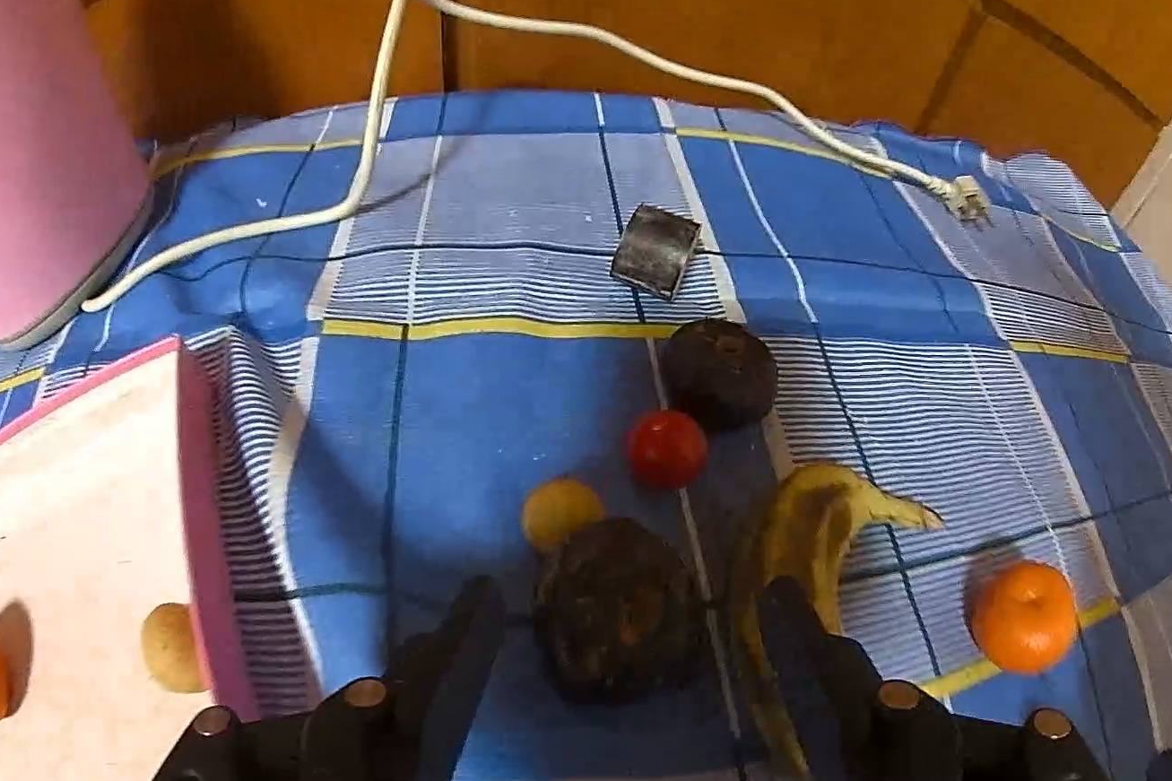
**Question:** Someone says the banana is nearer to the camera than the plug. Are they right?
**Answer:** yes

**Question:** If someone pokes the left side of the small yellow fruit at pixel (560, 513) from the camera's perspective, does it slide closer or farther with respect to the orange at pixel (1022, 616)?
**Answer:** closer

**Question:** If you slide a card upward over the picture from the bottom, which of the banana or the small grey cylinder at pixel (655, 248) disappears later?
**Answer:** the small grey cylinder

**Question:** If a vertical line is drawn on the image halfway between the banana and the small yellow fruit at pixel (560, 513), is the small yellow fruit at pixel (560, 513) to its right or left?
**Answer:** left

**Question:** Would turning the camera right reduce the error in centring the banana?
**Answer:** yes

**Question:** If the arm picks up objects in order from the left of the image to the right, which does it grab first, the plug or the red tomato at pixel (666, 447)?
**Answer:** the red tomato

